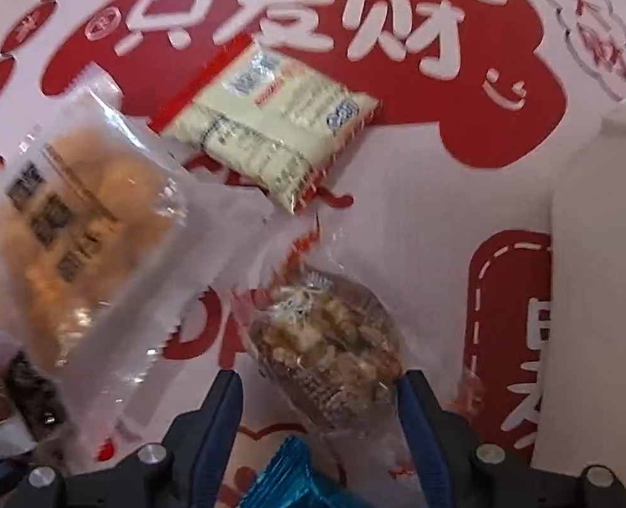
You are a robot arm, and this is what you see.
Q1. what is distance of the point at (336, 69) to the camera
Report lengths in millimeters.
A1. About 177 millimetres

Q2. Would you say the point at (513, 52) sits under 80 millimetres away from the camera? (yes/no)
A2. No

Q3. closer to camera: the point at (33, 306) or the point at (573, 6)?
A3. The point at (33, 306)

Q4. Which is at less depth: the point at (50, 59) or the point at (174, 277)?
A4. The point at (174, 277)

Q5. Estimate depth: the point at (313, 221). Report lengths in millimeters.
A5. About 154 millimetres

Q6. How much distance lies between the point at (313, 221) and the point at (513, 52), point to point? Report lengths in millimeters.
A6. About 161 millimetres

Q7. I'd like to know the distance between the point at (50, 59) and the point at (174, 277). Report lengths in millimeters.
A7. About 207 millimetres

